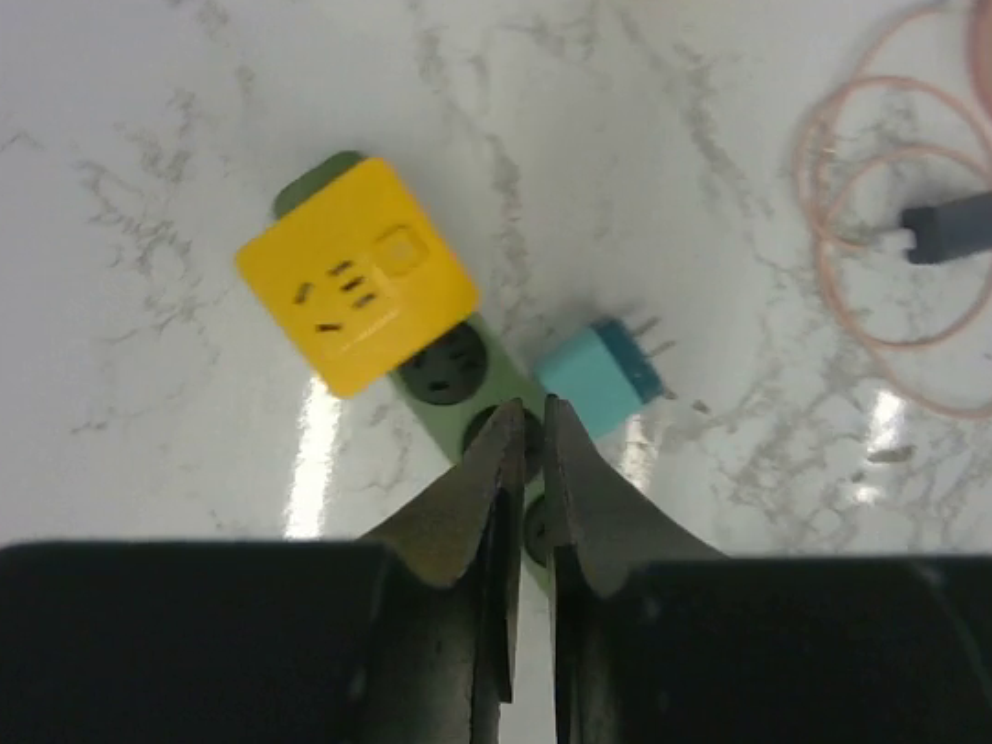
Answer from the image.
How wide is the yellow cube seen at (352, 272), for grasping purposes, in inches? 2
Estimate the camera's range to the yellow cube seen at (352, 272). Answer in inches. 9
